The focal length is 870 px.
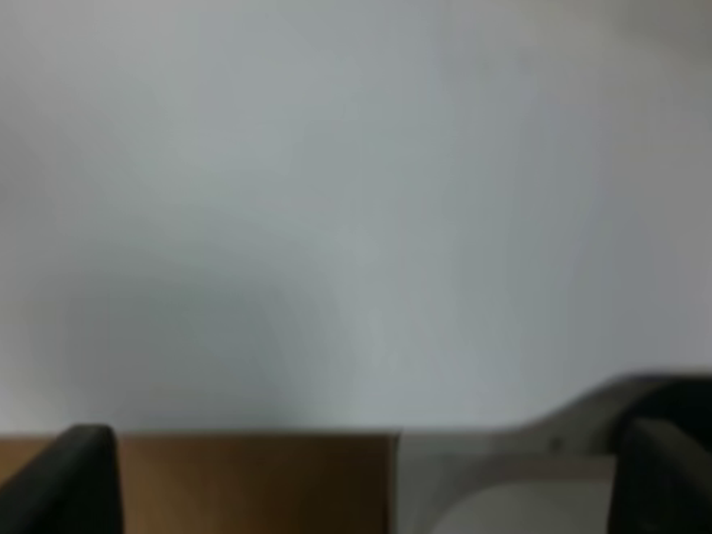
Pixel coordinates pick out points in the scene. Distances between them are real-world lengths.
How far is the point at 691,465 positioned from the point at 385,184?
23.6 cm

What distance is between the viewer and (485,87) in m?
0.326

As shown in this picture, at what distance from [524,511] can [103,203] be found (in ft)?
0.688

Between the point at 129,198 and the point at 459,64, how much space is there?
133 millimetres

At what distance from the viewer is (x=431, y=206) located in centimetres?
33.5

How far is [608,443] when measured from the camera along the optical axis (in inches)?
14.10

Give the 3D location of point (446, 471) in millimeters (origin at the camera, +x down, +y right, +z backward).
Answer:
(84, 37, -362)

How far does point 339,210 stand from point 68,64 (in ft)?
0.369

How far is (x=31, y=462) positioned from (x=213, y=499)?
27.0 cm

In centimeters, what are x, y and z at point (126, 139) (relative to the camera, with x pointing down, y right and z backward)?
(-4.8, -8.6, -32.8)

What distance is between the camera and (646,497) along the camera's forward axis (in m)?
0.115

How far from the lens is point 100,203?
333 mm

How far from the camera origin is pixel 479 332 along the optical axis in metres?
0.346

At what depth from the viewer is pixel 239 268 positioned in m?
0.338

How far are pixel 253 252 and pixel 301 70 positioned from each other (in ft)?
0.233

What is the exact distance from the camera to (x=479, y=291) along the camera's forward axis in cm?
34.3

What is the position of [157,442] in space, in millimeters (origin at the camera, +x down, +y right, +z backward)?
(72, -82, -360)

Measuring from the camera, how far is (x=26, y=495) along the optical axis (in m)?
0.098
